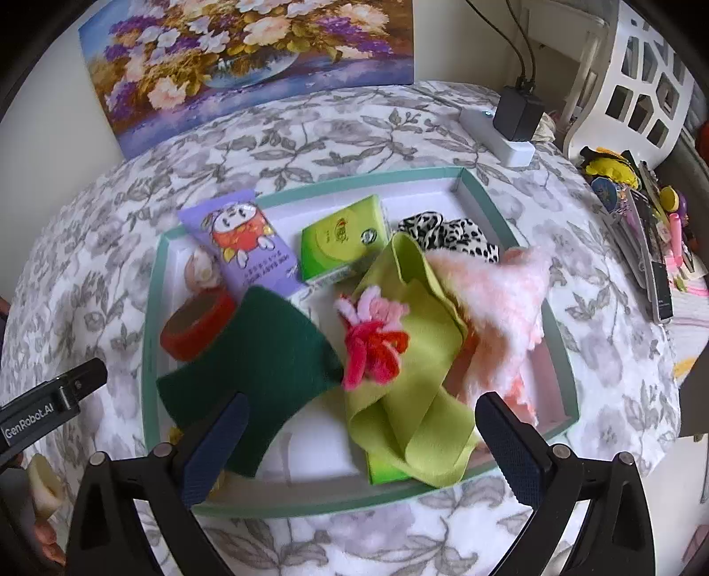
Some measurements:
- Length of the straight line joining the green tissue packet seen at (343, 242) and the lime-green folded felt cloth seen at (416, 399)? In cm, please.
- The distance is about 10.5 centimetres.
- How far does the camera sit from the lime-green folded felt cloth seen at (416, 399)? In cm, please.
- About 13.2 centimetres from the camera.
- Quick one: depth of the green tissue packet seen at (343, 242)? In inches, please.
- It's 6.7 inches away.
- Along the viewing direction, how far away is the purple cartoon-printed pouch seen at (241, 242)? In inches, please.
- It's 6.7 inches away.
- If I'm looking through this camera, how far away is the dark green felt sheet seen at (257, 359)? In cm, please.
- The dark green felt sheet seen at (257, 359) sits about 13.5 centimetres away.
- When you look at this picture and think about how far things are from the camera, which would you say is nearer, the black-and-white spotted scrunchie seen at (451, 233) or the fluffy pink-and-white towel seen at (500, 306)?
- The fluffy pink-and-white towel, I think.
